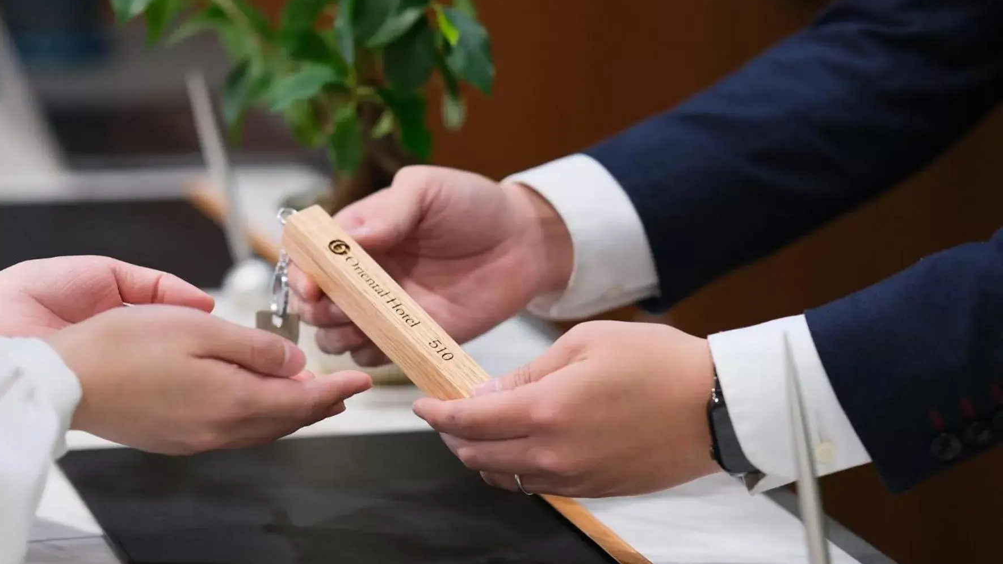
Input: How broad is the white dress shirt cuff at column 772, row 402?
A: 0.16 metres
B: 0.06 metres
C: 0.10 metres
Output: B
